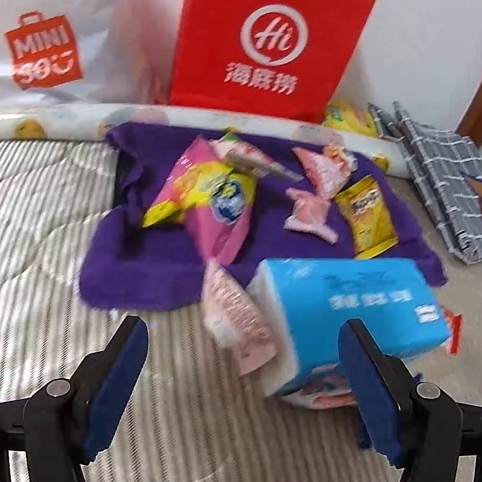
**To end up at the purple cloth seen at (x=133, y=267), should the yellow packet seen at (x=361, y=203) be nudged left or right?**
left

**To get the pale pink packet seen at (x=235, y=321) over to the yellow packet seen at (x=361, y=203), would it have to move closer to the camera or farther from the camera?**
farther

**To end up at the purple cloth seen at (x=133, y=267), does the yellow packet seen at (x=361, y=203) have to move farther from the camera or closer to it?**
closer

